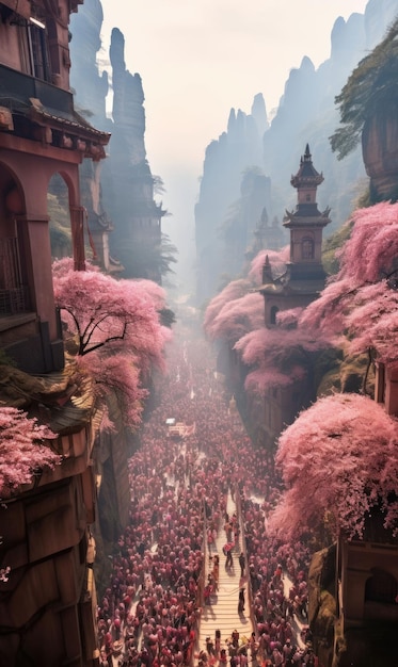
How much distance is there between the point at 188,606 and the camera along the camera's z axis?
15.5 m

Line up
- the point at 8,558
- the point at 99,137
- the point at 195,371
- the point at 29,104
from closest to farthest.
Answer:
the point at 8,558 → the point at 29,104 → the point at 99,137 → the point at 195,371

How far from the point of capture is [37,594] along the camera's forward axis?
26.8 ft

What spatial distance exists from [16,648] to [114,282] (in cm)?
1093

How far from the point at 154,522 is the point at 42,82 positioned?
20.0m

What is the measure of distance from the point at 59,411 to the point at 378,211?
15.3 m

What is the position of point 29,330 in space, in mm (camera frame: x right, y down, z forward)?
(-3925, -62, 10086)

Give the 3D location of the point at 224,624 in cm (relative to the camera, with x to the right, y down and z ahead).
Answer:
(93, 1056, 1577)

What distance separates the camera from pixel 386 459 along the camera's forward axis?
11828mm

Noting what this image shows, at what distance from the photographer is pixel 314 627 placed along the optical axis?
14.2 m

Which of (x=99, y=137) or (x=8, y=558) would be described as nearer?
(x=8, y=558)

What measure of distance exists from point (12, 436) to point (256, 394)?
2851 centimetres

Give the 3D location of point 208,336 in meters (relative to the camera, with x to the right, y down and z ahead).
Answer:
(1.25, 0.35, 56.53)

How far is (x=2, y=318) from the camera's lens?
925 centimetres

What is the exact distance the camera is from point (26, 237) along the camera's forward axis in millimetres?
9805

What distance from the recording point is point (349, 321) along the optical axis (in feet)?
49.6

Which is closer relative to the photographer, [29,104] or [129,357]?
[29,104]

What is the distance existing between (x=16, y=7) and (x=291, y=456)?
43.9ft

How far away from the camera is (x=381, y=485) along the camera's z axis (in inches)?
462

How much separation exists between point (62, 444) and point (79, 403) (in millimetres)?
1402

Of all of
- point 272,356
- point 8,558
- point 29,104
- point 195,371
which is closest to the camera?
point 8,558

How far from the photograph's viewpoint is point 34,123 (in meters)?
9.19

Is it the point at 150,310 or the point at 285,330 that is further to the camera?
the point at 285,330
